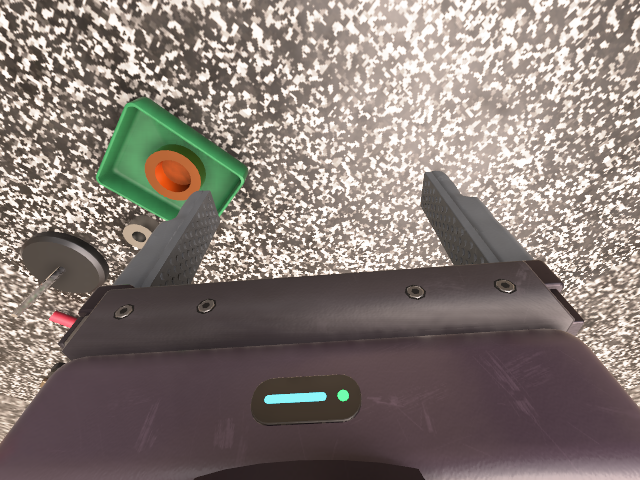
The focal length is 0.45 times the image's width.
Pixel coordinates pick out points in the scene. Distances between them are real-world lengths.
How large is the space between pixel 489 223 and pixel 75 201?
427 mm

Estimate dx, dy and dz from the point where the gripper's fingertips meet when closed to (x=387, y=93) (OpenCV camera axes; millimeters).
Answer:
(66, -117, 126)

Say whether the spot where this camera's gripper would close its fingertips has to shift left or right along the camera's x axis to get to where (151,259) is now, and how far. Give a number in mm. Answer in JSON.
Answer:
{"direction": "left", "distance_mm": 61}

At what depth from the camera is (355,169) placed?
33.3 cm

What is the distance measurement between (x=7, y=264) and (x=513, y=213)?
0.666 metres

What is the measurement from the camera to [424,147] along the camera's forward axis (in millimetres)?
319

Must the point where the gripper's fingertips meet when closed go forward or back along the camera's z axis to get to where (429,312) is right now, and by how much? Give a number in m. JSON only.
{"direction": "back", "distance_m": 0.096}

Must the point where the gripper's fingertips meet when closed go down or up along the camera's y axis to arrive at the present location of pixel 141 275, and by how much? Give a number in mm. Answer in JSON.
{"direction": "down", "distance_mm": 35}

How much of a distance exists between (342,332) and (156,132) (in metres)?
0.322

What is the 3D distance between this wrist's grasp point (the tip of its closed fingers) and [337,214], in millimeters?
206

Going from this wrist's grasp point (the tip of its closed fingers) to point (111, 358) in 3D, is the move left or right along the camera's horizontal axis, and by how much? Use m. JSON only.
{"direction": "left", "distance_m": 0.043}

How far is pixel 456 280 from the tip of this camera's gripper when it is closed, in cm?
10.1

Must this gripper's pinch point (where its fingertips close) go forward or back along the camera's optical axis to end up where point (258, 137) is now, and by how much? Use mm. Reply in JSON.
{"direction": "forward", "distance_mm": 149}

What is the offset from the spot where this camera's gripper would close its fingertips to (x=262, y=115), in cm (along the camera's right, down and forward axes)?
(-5.6, -10.1, 13.7)

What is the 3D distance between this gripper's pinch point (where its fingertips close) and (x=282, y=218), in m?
0.212

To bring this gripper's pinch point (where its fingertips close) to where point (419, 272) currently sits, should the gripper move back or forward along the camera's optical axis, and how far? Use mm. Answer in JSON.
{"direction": "back", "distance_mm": 86}

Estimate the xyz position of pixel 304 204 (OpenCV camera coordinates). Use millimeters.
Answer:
(-18, -42, 359)

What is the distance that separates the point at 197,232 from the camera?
13.8 cm

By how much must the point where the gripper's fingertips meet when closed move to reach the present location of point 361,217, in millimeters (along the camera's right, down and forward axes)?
(52, -5, 208)

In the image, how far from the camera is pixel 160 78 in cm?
27.9
